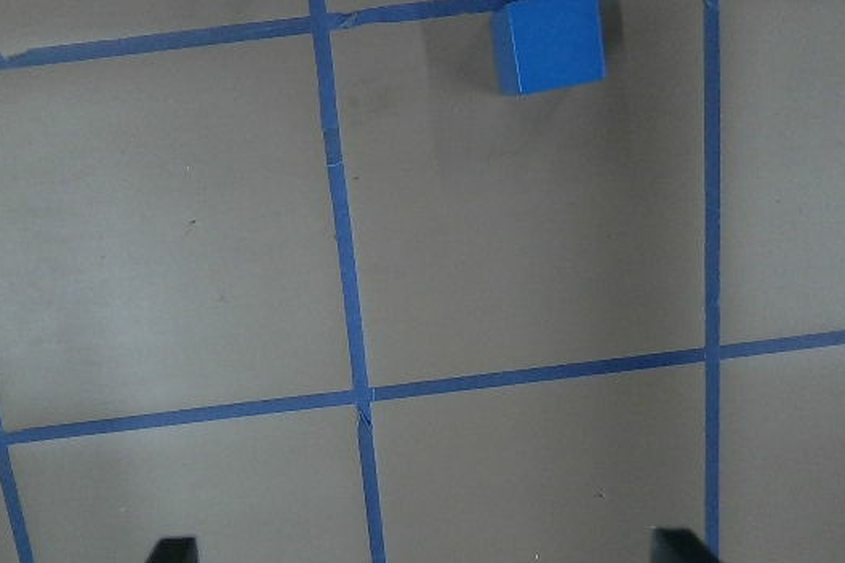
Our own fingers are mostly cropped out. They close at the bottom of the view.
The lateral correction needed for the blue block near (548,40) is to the right.
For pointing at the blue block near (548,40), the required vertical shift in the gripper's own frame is up.
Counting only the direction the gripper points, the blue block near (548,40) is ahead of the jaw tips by 26 cm.
